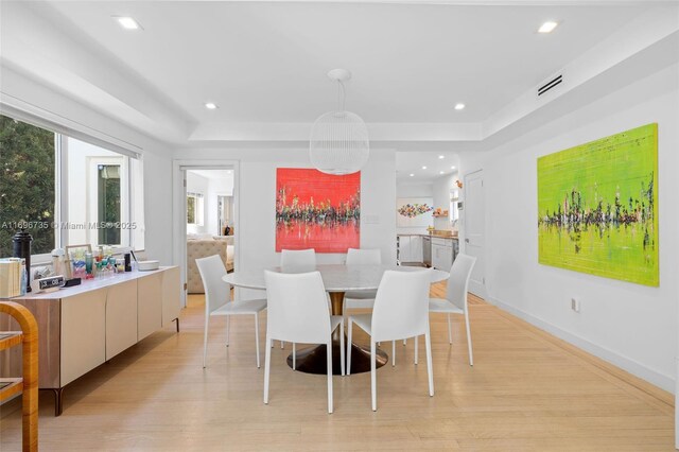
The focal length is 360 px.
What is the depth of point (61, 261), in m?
2.682
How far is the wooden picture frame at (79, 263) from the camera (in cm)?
282.2
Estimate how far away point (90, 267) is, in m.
2.912
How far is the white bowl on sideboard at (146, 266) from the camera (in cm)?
342.6
